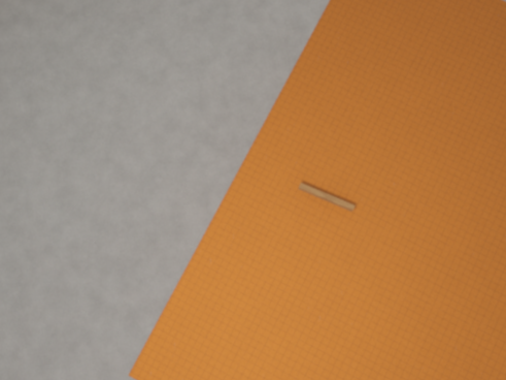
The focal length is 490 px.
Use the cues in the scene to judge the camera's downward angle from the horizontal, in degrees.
Roughly 78 degrees
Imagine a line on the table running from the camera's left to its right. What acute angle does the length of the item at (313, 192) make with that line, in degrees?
Roughly 24 degrees
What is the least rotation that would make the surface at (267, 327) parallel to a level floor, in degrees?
Roughly 0 degrees
